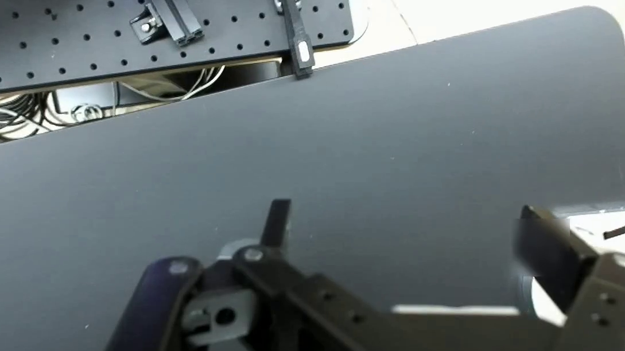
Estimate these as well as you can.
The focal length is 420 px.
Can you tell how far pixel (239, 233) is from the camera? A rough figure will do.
Pixel (239, 233) sits about 49 cm away.
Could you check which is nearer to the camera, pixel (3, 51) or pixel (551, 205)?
It's pixel (3, 51).
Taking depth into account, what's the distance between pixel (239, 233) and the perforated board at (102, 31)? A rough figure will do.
About 26 cm apart.
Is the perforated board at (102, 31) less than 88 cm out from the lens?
Yep.
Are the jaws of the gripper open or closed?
The jaws of the gripper are open.
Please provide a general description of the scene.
The view looks down on a large, mostly bare dark grey tabletop, with dark gripper parts in the foreground. A black perforated board with hardware mounted on it is at the upper left, and tangled cables are visible below its edge. A light-coloured floor can be seen beyond the table.
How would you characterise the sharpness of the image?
Somewhat soft and slightly blurred.
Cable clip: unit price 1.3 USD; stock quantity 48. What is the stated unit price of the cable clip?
1.3 USD
